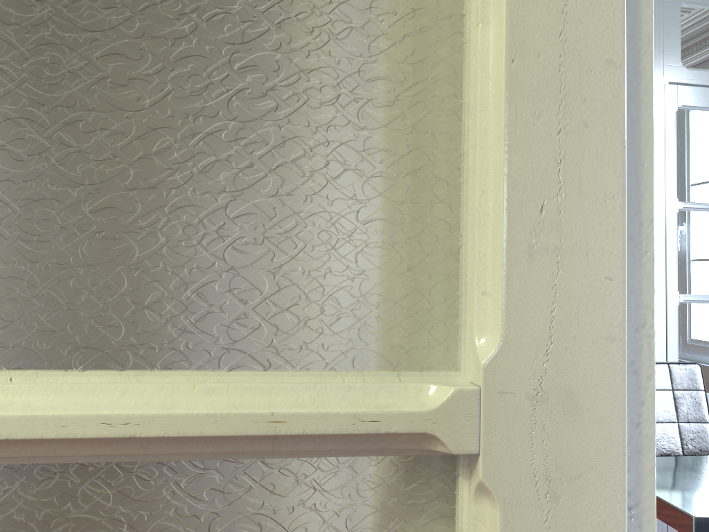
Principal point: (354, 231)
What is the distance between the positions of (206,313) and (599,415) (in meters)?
0.20

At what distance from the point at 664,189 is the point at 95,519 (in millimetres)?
3024

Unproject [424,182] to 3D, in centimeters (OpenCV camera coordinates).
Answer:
(4, -3, 31)

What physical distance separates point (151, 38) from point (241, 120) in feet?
0.19

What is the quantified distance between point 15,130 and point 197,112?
0.08 metres

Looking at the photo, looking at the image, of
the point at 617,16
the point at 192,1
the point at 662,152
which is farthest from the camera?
the point at 662,152

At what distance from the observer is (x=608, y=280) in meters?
0.31

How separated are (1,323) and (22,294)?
2cm

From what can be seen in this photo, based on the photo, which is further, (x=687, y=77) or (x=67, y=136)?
(x=687, y=77)

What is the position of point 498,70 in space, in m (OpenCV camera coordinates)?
(0.07, -0.08, 0.31)

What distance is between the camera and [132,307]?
0.93ft

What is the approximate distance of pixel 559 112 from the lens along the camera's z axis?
311mm

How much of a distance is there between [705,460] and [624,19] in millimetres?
2138

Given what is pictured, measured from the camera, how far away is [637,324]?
0.32 m

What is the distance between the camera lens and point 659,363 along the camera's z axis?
2457mm

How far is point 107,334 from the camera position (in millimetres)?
281

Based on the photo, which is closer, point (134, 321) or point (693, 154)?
point (134, 321)

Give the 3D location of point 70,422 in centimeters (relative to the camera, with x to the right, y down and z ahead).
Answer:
(-12, 8, 26)

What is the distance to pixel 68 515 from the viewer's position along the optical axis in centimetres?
27

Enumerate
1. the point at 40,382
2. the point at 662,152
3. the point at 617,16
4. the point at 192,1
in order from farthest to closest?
the point at 662,152 > the point at 617,16 > the point at 192,1 > the point at 40,382

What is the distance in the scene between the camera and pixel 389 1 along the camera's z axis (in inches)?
12.4

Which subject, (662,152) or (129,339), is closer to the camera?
(129,339)

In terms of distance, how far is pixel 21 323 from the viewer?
28 cm
